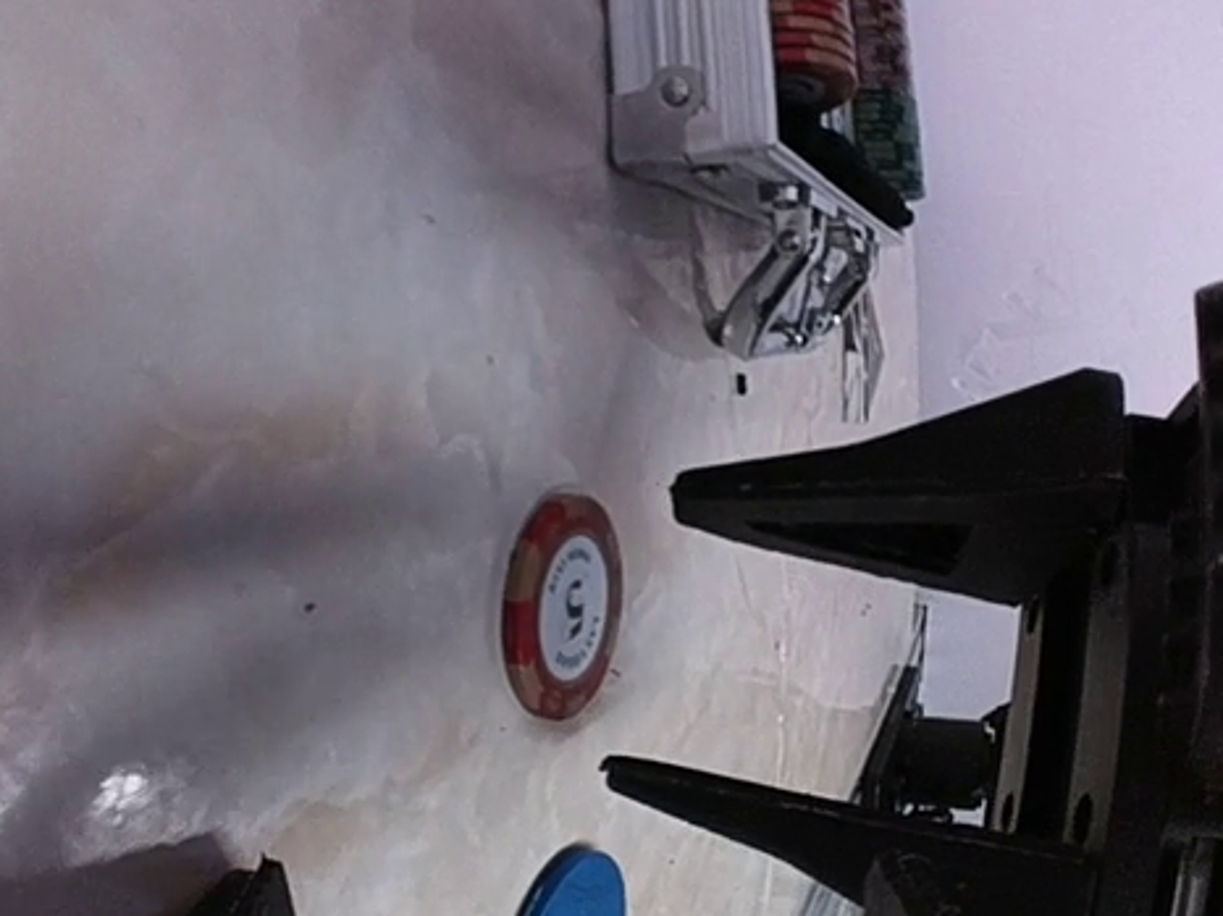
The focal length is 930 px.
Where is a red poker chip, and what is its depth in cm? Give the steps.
Position in the image: (565, 583)
Endpoints: (561, 494), (561, 720)
Size in the image = 720 − 494 = 226 px
True size ≈ 4.0 cm
Distance from the camera = focal length × true size / size in the image = 930 × 4.0 / 226 = 16.5 cm
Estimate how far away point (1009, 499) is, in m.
0.127
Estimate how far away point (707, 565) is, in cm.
23.4
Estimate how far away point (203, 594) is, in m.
0.091
